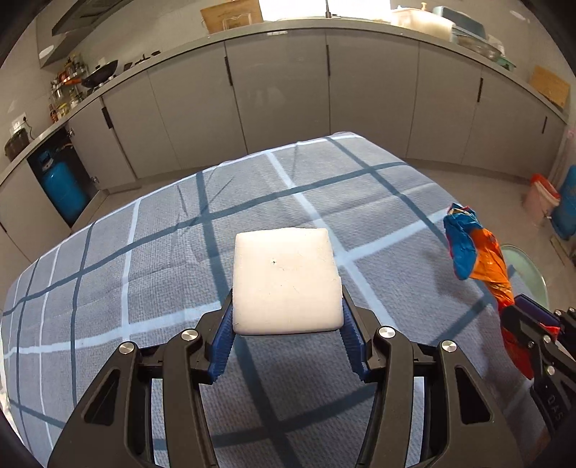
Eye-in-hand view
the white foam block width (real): 5.3 cm
